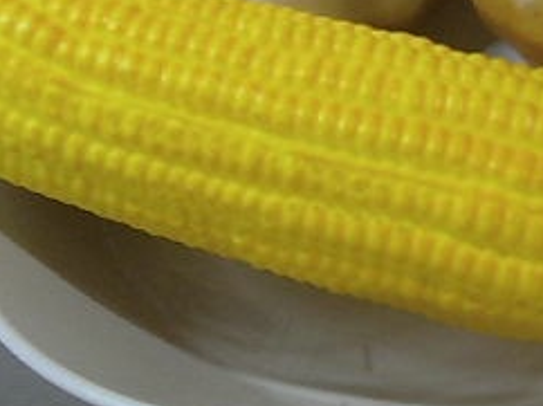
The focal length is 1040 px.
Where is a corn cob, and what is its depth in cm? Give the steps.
Position in the image: (467, 189)
Opposite edges: (244, 260), (306, 14)
Size in pixels = sqrt((306 - 244)^2 + (260 - 14)^2) = 254 px
Actual size ≈ 4.4 cm
Distance = focal length * actual size / size in pixels = 1040 * 4.4 / 254 = 18.0 cm
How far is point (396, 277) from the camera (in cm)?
17.4
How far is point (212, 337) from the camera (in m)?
0.22
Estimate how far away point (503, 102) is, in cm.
17.5
